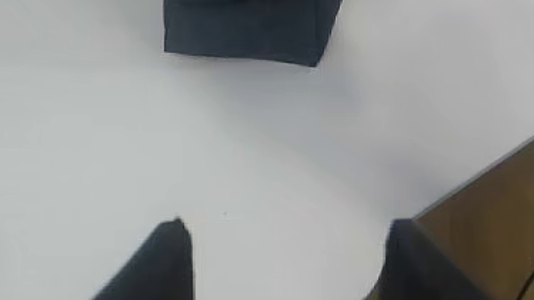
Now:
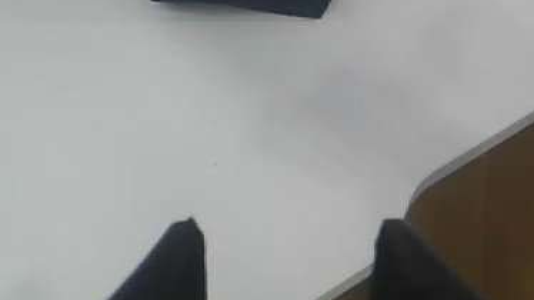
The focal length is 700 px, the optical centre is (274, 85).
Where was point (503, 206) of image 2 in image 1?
hidden
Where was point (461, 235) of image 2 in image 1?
hidden
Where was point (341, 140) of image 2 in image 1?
[334, 196]
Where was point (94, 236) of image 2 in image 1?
hidden
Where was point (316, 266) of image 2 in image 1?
out of view
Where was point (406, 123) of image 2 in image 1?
[390, 179]
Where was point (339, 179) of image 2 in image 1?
[332, 234]
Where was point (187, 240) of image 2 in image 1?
on the gripper
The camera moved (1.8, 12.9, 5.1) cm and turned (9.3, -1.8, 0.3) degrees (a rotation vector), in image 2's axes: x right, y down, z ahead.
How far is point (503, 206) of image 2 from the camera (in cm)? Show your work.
In image 1: hidden, so can't triangulate
Depth ≈ 128.5 cm
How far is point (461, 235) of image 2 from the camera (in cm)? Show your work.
In image 1: hidden, so can't triangulate
Depth ≈ 125.2 cm
